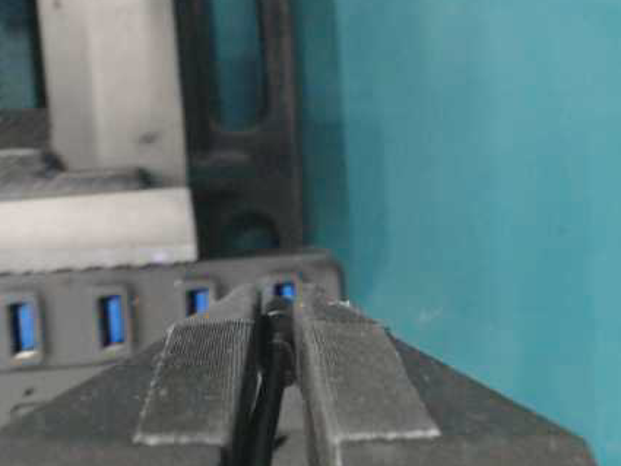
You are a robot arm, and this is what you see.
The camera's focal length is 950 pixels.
Q: distance between the point at (532, 54) and the point at (557, 310)? (Unit: mm) Roughly is fine. Just the number.
76
In this picture, how far from the camera is the point at (573, 6)? (Unit: mm) Roughly is fine. Just the number.
282
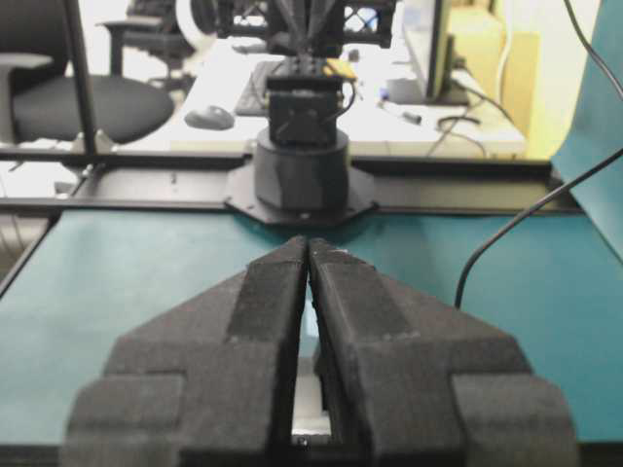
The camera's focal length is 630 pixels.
Q: distance between the point at (70, 361) and the point at (393, 203)? (Unit: mm) Roughly is fine. Just the number.
402
In this picture, how far from the camera is the point at (402, 192)? (Unit: mm) Roughly is fine. Just the number.
770
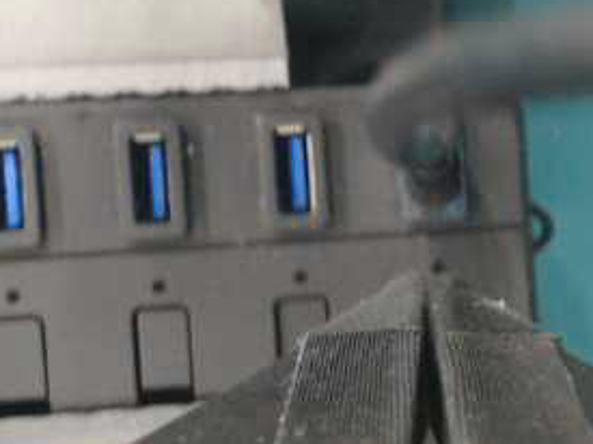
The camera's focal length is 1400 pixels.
Q: distance between the point at (113, 333) and the point at (205, 218)? (Unit: mm) Roughly is fine. Just the number.
21
In this picture, how far from the camera is the point at (205, 218)? (Unit: mm) Roughly is fine. Just the number.
206
